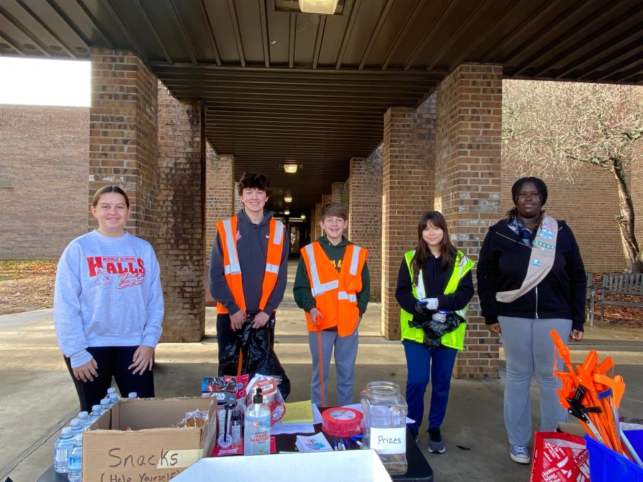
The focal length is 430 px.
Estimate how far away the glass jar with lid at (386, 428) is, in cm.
173.7
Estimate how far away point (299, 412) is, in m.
2.207
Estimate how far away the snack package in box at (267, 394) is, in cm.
204.3
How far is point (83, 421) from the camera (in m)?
1.753
